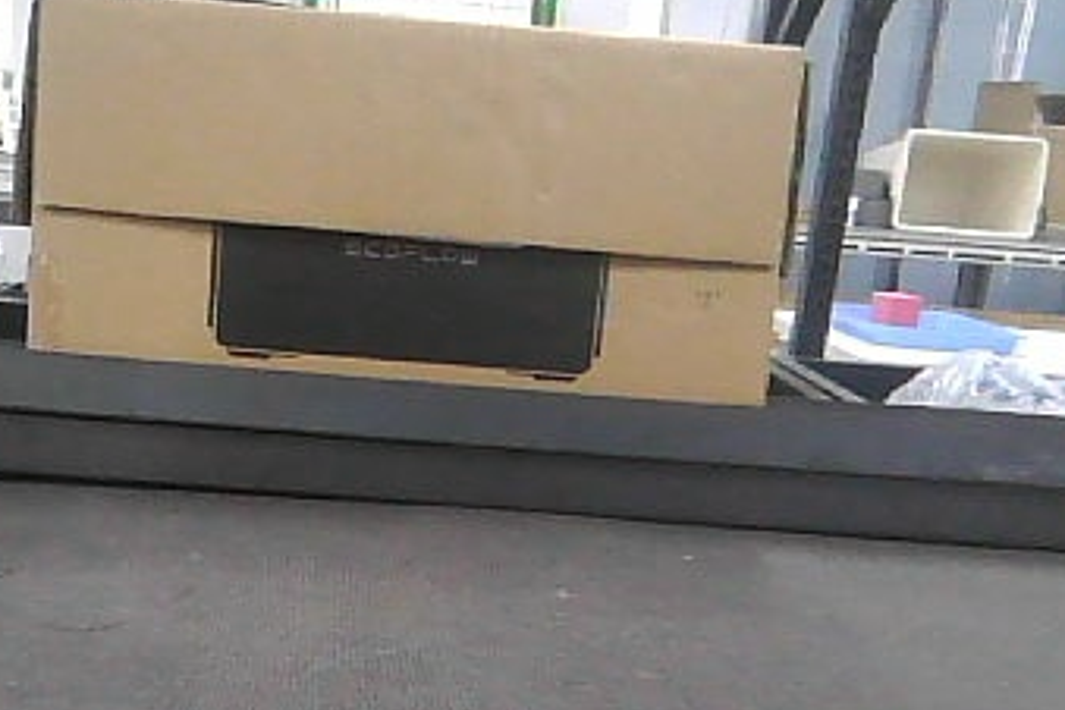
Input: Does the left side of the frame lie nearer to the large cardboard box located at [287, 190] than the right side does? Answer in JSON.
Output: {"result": "yes"}
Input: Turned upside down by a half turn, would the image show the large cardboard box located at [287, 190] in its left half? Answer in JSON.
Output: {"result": "no"}
